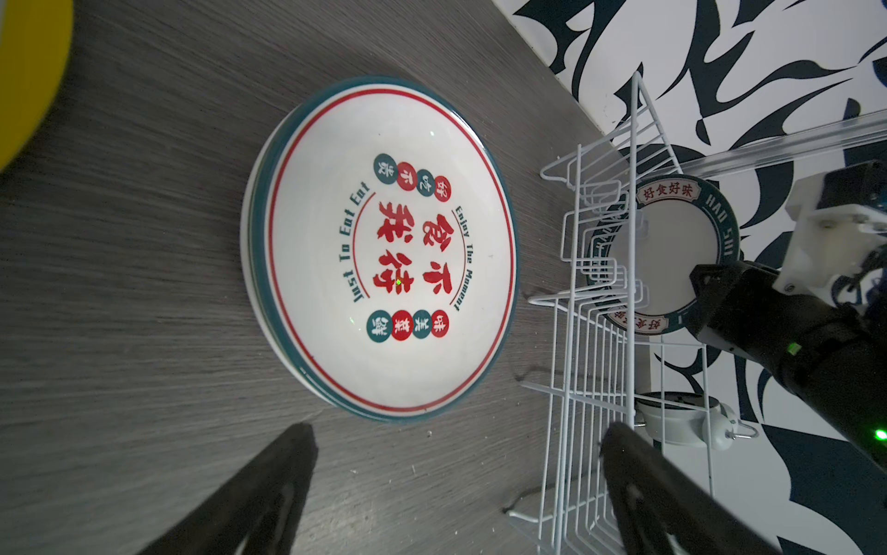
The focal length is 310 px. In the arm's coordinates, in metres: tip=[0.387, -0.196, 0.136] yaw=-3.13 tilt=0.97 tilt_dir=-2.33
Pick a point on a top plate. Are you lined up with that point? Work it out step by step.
Top plate: at (380, 255)
Where the gripper would land if lowered vertically: (452, 442)
Gap right in the picture ≈ 0.035 m, after correcting for the viewing angle (in raw pixels, the point is left of the landing spot)
Gap up in the picture ≈ 0.075 m
Picture right, in the arm's axes = (cos(yaw), sin(yaw)) = (cos(-3.13), sin(-3.13)) = (-1.000, -0.012)
Picture up, in the arm's axes = (-sin(yaw), cos(yaw)) = (0.012, -1.000)
Move = gap right * picture right + gap up * picture up = 0.035 * (-1.000, -0.012) + 0.075 * (0.012, -1.000) = (-0.034, -0.075) m
New position = tip + move = (0.387, -0.196) + (-0.034, -0.075) = (0.353, -0.271) m
Distance to move = sqrt((-0.034)^2 + (-0.075)^2) = 0.082 m
Lined up (within 0.02 m)? 0.082 >= 0.02, so no
